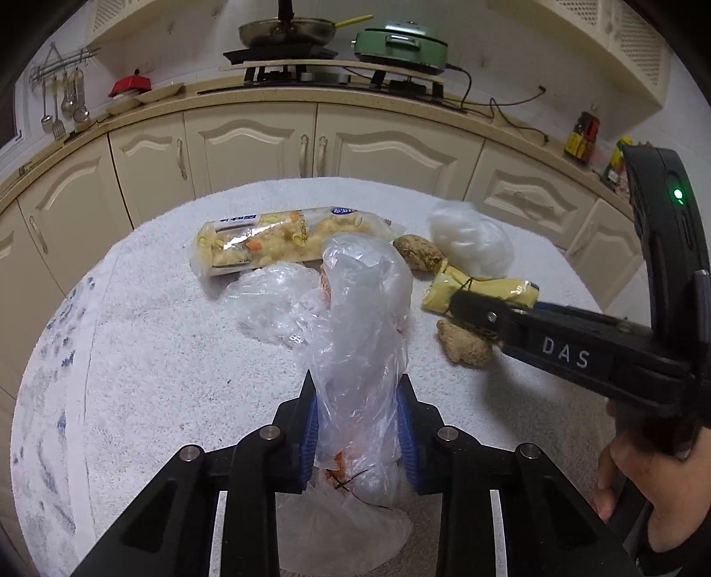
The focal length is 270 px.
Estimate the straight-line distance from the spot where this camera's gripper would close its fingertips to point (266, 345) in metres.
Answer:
0.073

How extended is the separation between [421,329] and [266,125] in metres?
0.719

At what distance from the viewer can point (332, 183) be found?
0.328 m

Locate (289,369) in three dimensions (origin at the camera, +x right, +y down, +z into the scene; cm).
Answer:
(-4.1, 3.6, 16.6)

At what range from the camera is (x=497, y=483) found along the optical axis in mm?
62

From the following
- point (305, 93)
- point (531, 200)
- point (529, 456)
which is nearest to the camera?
point (529, 456)

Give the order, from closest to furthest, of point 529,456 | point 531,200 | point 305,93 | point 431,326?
point 529,456 < point 431,326 < point 305,93 < point 531,200

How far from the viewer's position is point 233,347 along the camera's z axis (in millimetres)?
170

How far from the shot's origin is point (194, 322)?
178 millimetres

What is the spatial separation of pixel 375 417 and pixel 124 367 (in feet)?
0.583

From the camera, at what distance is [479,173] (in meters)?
0.631

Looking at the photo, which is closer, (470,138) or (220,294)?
(220,294)

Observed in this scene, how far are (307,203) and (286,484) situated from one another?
10.99 inches

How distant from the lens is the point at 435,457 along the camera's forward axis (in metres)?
0.072

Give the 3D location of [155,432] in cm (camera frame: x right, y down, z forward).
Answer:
(-12.1, 7.4, 12.5)

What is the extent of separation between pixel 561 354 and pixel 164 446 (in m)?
0.214

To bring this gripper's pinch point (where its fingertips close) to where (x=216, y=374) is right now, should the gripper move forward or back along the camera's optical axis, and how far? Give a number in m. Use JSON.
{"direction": "forward", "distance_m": 0.026}

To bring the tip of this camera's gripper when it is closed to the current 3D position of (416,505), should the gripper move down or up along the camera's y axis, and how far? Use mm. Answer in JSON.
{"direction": "down", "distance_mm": 68}

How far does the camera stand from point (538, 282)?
9.73 inches

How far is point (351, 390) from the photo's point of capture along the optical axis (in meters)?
0.112

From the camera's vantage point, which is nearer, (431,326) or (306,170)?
(431,326)

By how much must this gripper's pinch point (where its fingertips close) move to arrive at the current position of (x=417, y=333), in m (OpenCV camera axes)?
(0.045, -0.018, 0.064)

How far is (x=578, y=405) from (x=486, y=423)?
0.099 meters

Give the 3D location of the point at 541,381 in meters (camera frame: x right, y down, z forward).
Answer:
(0.143, 0.055, 0.175)

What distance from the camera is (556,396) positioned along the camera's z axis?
167 millimetres

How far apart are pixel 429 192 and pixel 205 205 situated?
2.012 ft

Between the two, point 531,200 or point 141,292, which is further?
point 531,200
